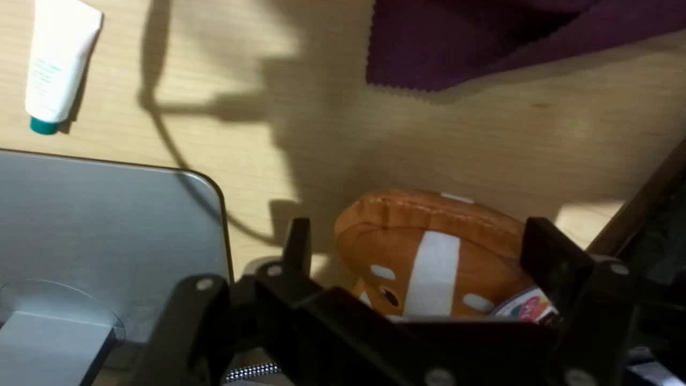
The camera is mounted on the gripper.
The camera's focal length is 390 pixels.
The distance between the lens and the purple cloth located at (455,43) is 0.16 metres.
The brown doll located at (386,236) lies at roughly 0.18 metres from the camera.
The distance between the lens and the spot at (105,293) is 0.27 metres.
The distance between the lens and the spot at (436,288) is 0.17 metres.
